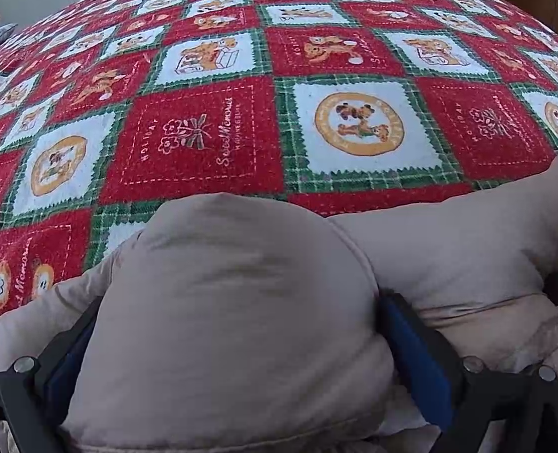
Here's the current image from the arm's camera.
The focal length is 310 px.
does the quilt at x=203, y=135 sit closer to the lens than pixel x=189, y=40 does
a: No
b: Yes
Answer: b: Yes
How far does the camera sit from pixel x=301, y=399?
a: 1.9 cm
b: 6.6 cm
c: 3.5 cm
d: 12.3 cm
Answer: b: 6.6 cm
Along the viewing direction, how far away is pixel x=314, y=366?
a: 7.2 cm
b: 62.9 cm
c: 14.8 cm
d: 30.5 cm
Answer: a: 7.2 cm
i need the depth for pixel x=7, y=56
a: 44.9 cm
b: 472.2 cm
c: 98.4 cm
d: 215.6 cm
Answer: a: 44.9 cm
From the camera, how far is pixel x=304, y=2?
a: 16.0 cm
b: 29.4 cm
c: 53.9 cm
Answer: b: 29.4 cm
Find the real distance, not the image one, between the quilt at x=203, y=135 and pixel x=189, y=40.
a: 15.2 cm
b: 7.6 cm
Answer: a: 15.2 cm
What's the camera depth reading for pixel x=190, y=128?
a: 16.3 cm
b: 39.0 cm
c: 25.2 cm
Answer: a: 16.3 cm
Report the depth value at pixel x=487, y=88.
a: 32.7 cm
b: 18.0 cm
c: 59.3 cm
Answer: b: 18.0 cm
